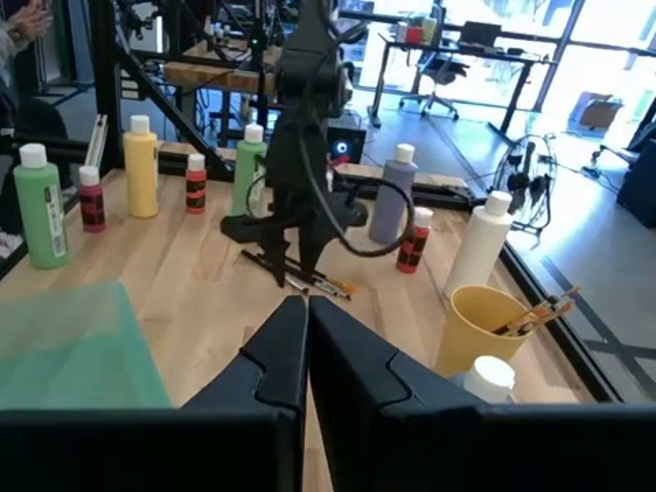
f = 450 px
- The green bottle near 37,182 is fixed in place; which horizontal direction should the white bottle cap near 489,380 be shifted to reach it?
- Left.
- Which horizontal direction does the green bottle take toward the yellow cup in this image, right or left?
- Right.
- In the image, going from the green bottle to the white bottle cap near 489,380, is the direction up or down?
- Down.
- Would you say the green bottle is narrower than 81 mm? Answer yes or no.
- Yes.
- Which way, closer to the camera or farther from it, must the white bottle cap near 489,380 be carried to arrive at the green bottle?
- Farther.
- When the yellow cup is moved to the green bottle, is the motion up or down in the image?
- Up.
- With respect to the camera, is the white bottle cap near 489,380 moved farther or closer when it's brought to the yellow cup?
- Farther.
